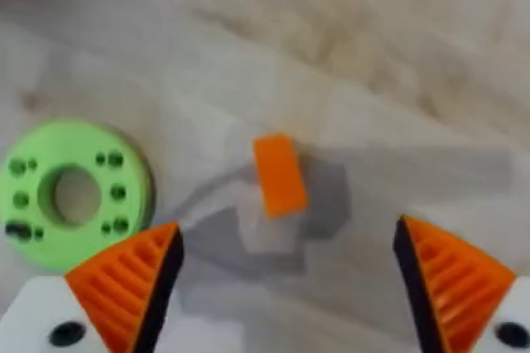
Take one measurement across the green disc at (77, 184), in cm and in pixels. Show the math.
Physical size ≈ 8.6 cm
Endpoints: (4, 225), (135, 153)
Size in the image = √((135 - 4)² + (225 - 153)²) = 149 px
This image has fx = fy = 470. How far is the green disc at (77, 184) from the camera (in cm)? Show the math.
Depth = focal length · physical size / size in the image = 470 · 8.6 / 149 = 27.1 cm
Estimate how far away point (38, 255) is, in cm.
28.0
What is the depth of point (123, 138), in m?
0.30
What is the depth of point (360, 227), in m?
0.30
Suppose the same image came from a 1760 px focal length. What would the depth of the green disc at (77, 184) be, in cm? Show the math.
Depth = focal length · physical size / size in the image = 1760 · 8.6 / 149 = 101.6 cm
